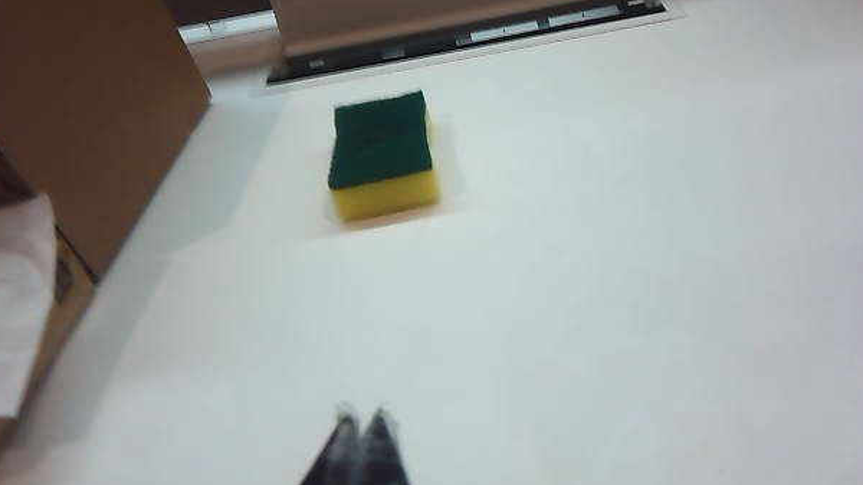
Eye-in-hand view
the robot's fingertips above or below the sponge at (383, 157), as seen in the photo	below
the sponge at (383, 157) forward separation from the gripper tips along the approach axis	0.31 m
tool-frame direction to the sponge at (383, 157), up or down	down
